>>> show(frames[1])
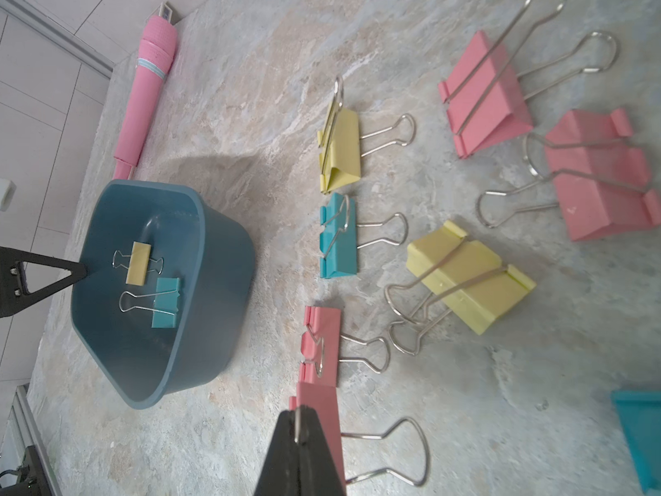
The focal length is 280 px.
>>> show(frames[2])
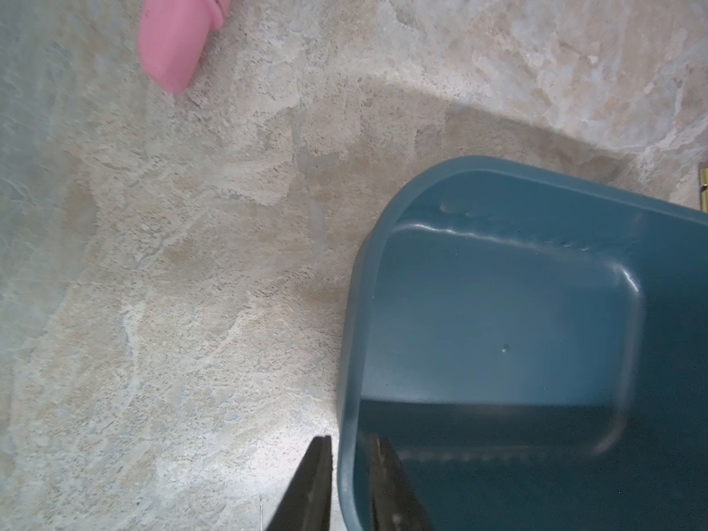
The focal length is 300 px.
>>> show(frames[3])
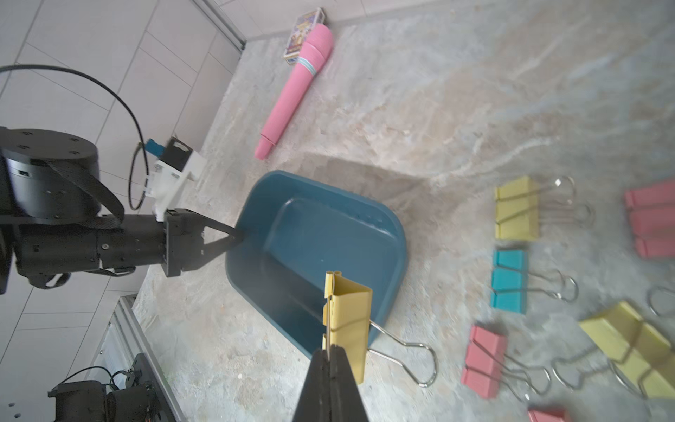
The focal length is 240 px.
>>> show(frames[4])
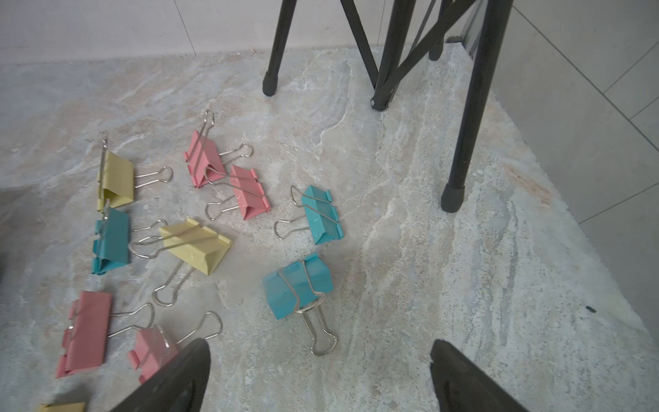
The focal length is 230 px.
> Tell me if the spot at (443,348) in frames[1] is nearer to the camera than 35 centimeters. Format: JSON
{"result": true}
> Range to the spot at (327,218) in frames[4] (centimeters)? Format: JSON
{"result_cm": 21.4}
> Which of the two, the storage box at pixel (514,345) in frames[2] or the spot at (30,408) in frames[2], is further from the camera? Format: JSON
{"result": "storage box at pixel (514,345) in frames[2]"}
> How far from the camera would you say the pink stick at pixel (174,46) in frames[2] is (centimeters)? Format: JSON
{"result_cm": 12.5}
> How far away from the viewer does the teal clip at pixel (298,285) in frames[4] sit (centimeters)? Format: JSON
{"result_cm": 17.4}
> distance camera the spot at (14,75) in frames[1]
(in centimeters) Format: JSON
{"result_cm": 52.3}
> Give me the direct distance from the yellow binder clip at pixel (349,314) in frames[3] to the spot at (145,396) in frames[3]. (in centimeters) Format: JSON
{"result_cm": 55.5}
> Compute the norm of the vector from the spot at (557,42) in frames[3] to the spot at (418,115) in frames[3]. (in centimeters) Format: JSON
{"result_cm": 14.3}
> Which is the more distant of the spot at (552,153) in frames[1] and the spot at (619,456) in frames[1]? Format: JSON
{"result": "spot at (552,153) in frames[1]"}
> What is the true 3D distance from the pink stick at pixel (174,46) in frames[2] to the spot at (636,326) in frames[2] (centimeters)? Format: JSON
{"result_cm": 31.1}
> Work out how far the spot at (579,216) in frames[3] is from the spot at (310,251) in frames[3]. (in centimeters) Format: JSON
{"result_cm": 28.9}
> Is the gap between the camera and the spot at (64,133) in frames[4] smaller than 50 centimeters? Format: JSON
{"result": true}
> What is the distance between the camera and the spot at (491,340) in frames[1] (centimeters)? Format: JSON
{"result_cm": 15.1}
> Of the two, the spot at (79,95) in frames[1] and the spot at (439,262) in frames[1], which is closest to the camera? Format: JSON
{"result": "spot at (439,262) in frames[1]"}
